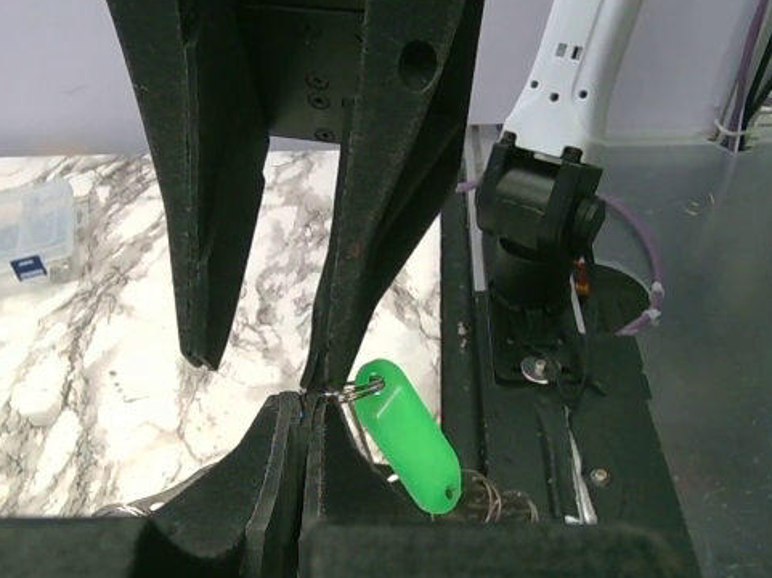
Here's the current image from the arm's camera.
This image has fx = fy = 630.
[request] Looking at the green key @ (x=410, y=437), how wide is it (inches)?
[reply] 0.7 in
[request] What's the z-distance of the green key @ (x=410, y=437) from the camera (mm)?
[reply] 170 mm
